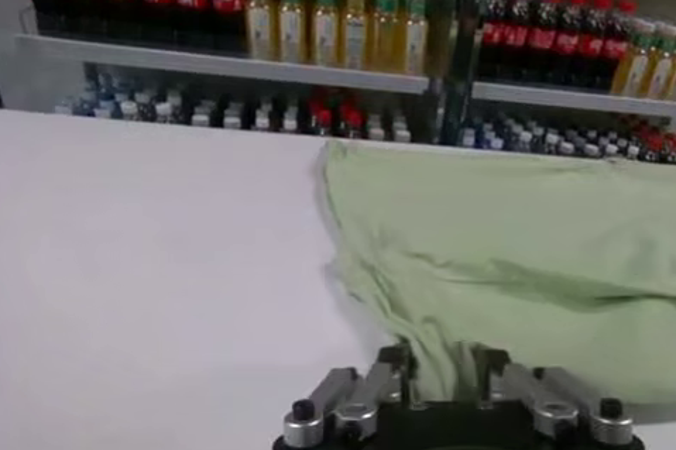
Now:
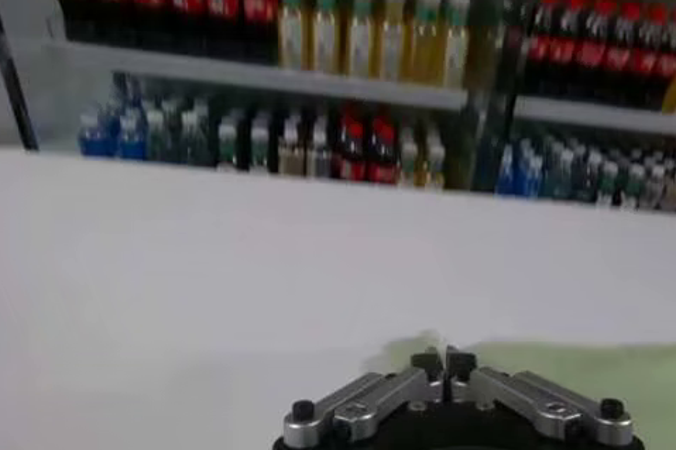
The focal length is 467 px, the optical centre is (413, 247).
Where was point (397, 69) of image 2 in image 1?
[361, 58]
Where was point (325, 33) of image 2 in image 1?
[291, 22]
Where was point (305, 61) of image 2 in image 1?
[273, 52]
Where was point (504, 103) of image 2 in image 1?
[462, 87]
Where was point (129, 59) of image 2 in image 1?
[99, 51]
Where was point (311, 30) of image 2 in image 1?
[277, 20]
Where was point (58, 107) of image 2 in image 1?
[32, 100]
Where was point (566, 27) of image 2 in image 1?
[518, 14]
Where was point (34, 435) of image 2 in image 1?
[54, 291]
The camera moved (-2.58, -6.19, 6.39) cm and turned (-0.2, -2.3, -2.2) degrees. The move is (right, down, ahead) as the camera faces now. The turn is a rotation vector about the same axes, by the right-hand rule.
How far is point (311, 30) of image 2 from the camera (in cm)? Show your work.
Same point in image 1: (277, 20)
Lens distortion: small
With the camera's turn undone = (277, 20) rotated by (0.2, 2.3, 2.2) degrees = (306, 16)
Parallax in y = 16 - 30 = -14 px
Pixels from centre = 16 - 247 = -231 px
Depth = (focal length · move down - pixels from centre · move ahead) / parallax = (467 · (-6.19) - (-231) · 6.39) / (-14) = (-2890.73 - (-1476.09)) / (-14) = -1414.64 / (-14) = 101.0 cm
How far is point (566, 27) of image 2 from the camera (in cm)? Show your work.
Same point in image 1: (518, 14)
Lens distortion: small
With the camera's turn undone = (518, 14) rotated by (0.2, 2.3, 2.2) degrees = (547, 14)
Parallax in x = 547 - 566 = -19 px
Pixels from centre = 547 - 413 = 134 px
Depth = (focal length · move right - pixels from centre · move ahead) / parallax = (467 · (-2.58) - 134 · 6.39) / (-19) = (-1204.86 - 856.26) / (-19) = -2061.12 / (-19) = 108.5 cm
